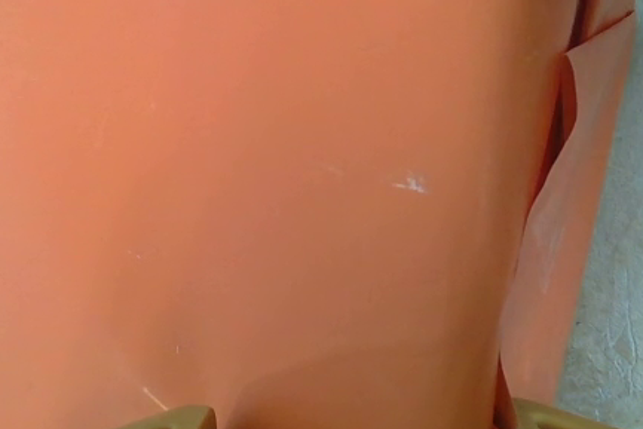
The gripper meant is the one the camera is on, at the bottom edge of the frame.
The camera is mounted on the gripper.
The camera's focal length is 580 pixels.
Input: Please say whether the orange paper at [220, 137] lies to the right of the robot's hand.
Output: No
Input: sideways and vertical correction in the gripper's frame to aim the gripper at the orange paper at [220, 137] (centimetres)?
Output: 2.3 centimetres left, then 3.9 centimetres up
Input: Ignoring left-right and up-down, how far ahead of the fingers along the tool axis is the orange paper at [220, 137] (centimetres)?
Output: Approximately 2.9 centimetres
